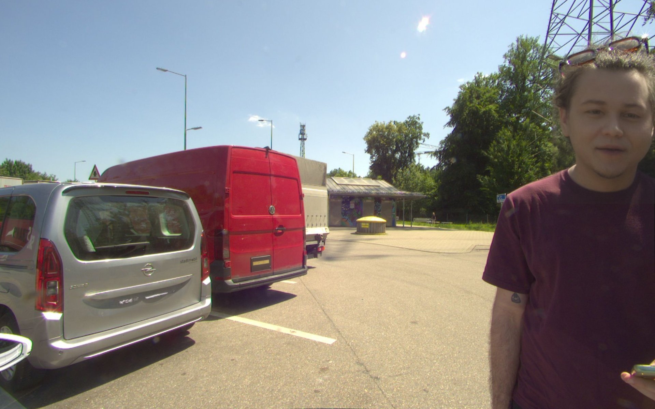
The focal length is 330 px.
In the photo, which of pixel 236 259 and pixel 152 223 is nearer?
pixel 152 223

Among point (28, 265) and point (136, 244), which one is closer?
point (28, 265)

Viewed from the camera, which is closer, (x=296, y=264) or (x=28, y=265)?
(x=28, y=265)

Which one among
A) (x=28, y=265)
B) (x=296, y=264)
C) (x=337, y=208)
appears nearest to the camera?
(x=28, y=265)

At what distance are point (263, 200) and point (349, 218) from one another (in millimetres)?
24376

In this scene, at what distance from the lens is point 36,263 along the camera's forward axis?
8.67ft

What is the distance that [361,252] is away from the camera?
43.1ft

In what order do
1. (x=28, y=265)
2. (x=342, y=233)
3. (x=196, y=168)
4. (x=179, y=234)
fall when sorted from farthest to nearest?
(x=342, y=233) → (x=196, y=168) → (x=179, y=234) → (x=28, y=265)

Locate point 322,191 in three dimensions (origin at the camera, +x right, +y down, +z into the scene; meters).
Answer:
(-0.16, -0.53, 9.40)

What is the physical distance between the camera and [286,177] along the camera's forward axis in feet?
19.3

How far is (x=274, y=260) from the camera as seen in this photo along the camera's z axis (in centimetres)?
553

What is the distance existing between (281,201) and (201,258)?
2.04 meters

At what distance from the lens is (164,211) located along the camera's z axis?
11.8 feet

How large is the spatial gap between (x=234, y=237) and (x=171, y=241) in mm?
1374

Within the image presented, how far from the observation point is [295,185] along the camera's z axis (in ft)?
19.9

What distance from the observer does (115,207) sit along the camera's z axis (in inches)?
126

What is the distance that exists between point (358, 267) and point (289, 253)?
4.14 m

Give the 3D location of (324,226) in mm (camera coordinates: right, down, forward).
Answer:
(-92, 422, 9463)

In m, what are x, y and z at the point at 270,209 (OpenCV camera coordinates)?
(-0.94, -0.03, 5.49)

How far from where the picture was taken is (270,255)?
212 inches

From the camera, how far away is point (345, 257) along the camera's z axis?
11.6m

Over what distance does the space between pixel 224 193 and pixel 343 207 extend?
974 inches

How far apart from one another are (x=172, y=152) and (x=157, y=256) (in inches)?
119
